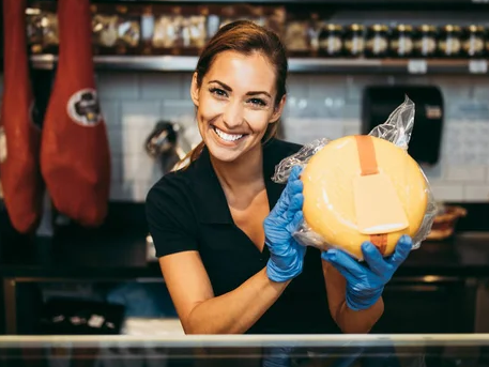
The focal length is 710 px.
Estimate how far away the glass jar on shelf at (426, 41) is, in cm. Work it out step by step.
Edges: (425, 24), (425, 57)
Real size ≈ 14.9 cm
Apparent size = 57 - 24 = 33 px
Depth = focal length · real size / apparent size = 710 · 14.9 / 33 = 320.6 cm
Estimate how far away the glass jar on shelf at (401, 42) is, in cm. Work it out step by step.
Edges: (401, 24), (401, 57)
Real size ≈ 14.9 cm
Apparent size = 57 - 24 = 33 px
Depth = focal length · real size / apparent size = 710 · 14.9 / 33 = 320.6 cm
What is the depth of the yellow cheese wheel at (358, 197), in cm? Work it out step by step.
Edges: (302, 199), (431, 199)
Real size ≈ 22.2 cm
Apparent size = 431 - 302 = 129 px
Depth = focal length · real size / apparent size = 710 · 22.2 / 129 = 122.2 cm
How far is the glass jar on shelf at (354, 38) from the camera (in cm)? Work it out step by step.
Edges: (355, 23), (353, 56)
Real size ≈ 14.9 cm
Apparent size = √((355 - 353)² + (56 - 23)²) = 33 px
Depth = focal length · real size / apparent size = 710 · 14.9 / 33 = 320.6 cm
